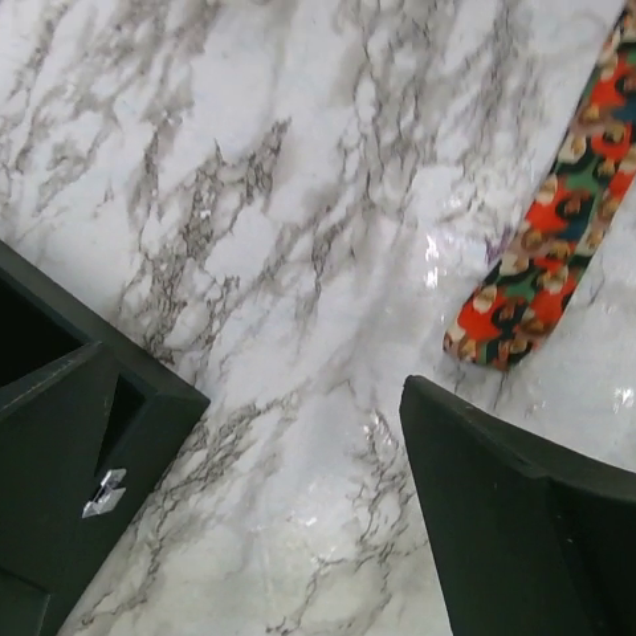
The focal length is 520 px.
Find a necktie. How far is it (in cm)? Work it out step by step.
Pixel: (512, 312)
Endpoints: (551, 167), (618, 204)
Span in the image = √((618 − 551)² + (204 − 167)²) = 77 px
Real span ≈ 4.3 cm
Distance from the camera = focal length × real span / span in the image = 520 × 4.3 / 77 = 29.0 cm
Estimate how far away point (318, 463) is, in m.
0.323
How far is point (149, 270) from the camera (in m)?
0.382
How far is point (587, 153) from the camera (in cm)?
30.3
